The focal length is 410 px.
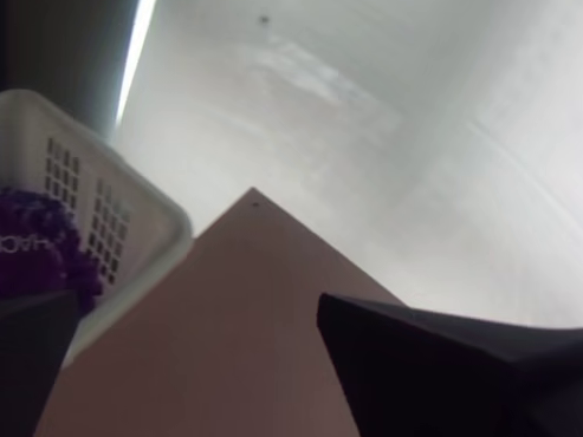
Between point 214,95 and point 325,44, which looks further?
point 214,95

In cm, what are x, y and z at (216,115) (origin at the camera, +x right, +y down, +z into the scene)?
(-13.1, -18.7, 71.3)

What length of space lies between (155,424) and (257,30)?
56.1 cm

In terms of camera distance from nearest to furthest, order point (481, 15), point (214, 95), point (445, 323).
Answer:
point (445, 323) → point (481, 15) → point (214, 95)

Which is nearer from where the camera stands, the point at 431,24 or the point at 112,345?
the point at 112,345

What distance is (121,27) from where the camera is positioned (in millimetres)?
681

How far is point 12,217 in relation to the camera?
49.4 centimetres

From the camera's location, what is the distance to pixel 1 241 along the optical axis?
0.458 meters

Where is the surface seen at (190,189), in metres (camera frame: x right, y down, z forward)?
(-0.210, -0.061, 0.839)

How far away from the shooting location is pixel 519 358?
2.07 inches

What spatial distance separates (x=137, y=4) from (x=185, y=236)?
1.574ft

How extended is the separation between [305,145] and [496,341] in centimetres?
62.4

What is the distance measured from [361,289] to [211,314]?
223 millimetres

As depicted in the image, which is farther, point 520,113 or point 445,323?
point 520,113

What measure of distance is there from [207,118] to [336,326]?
68.0 cm

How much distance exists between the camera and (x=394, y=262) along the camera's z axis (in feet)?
2.319

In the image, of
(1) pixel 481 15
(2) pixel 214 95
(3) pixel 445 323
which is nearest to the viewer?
(3) pixel 445 323

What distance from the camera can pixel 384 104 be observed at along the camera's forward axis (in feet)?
1.883

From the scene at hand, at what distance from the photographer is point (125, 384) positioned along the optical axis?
0.349 metres

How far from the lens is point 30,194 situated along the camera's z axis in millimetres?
544

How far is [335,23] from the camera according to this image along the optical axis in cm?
53.8

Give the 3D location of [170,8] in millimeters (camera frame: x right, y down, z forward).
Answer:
(-199, -374, 632)

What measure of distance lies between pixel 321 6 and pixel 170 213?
0.361 metres
